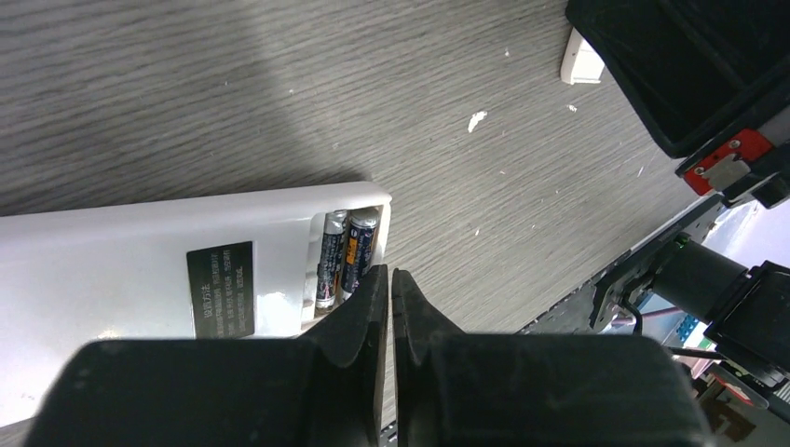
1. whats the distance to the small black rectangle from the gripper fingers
61 mm in a straight line.
